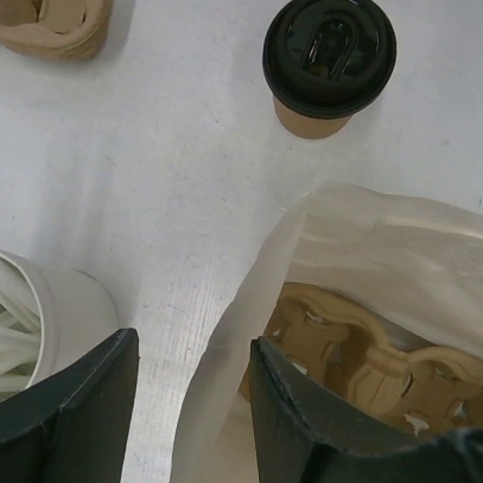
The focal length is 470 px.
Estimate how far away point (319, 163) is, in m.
0.40
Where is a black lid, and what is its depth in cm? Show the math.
Location: (330, 50)
Endpoints: (264, 59), (394, 59)
Apparent size = 394 - 264 = 130 px
Real size ≈ 8.6 cm
Distance = focal length × real size / apparent size = 470 × 8.6 / 130 = 31.1 cm
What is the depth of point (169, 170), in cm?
41.3
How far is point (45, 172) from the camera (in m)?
0.42
